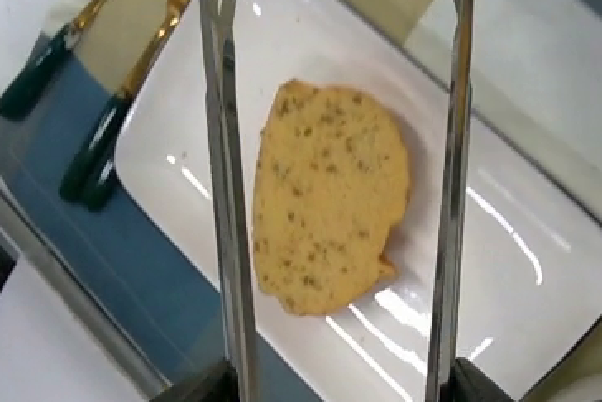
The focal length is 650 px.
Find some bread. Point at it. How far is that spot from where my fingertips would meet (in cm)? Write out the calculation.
Where the fingertips would meet: pixel (341, 371), depth ≈ 14.9 cm
Bread: pixel (331, 186), depth ≈ 30.5 cm
Forward = object depth - fingertip depth = 30.5 - 14.9 = 15.6 cm
Right of the fingertips ≈ -1.1 cm
Down from the fingertips ≈ -6.7 cm
Total distance = sqrt(forward^2 + right^2 + down^2) = sqrt(15.6^2 + (-1.1)^2 + (-6.7)^2) = 17.0 cm
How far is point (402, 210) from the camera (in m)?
0.29
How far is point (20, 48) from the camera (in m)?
0.42
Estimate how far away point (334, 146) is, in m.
0.30
